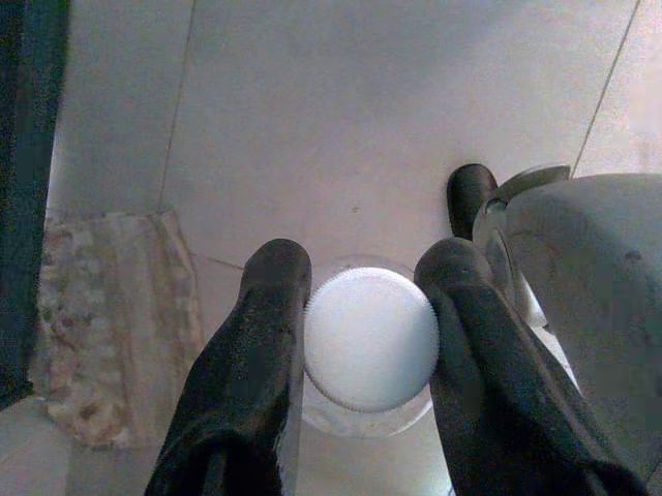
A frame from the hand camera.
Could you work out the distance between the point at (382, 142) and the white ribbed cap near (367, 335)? 21.5 inches.
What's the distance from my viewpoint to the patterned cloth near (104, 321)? 27.7 inches.
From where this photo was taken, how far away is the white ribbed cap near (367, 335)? 3.1 inches.
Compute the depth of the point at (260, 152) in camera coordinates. 24.6 inches.
